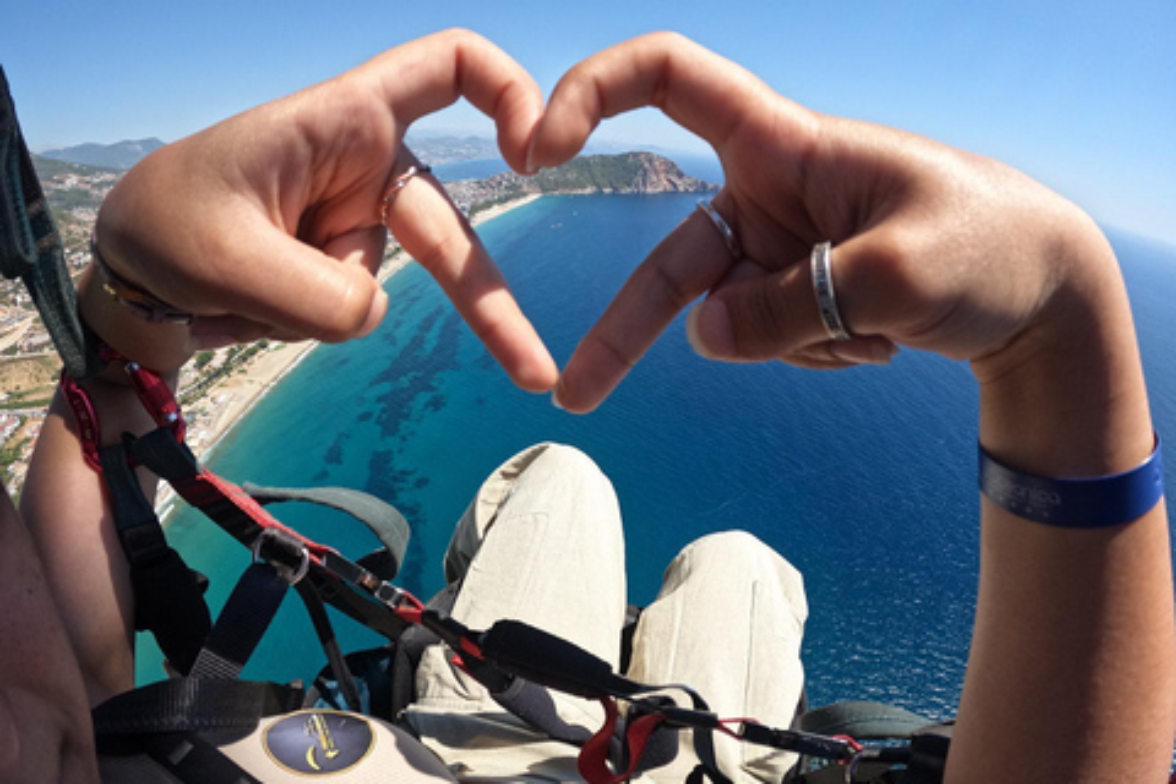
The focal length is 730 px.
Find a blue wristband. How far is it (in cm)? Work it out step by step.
Position in the image: (1074, 493)
Edge pixels: (981, 491), (1162, 496)
Size in pixels = √((1162 - 981)² + (496 - 491)²) = 181 px
Actual size ≈ 5.8 cm
Distance = focal length · actual size / size in pixels = 730 · 5.8 / 181 = 23.4 cm
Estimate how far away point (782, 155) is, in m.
0.257
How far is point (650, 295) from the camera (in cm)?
29.6
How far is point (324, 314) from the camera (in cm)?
23.0
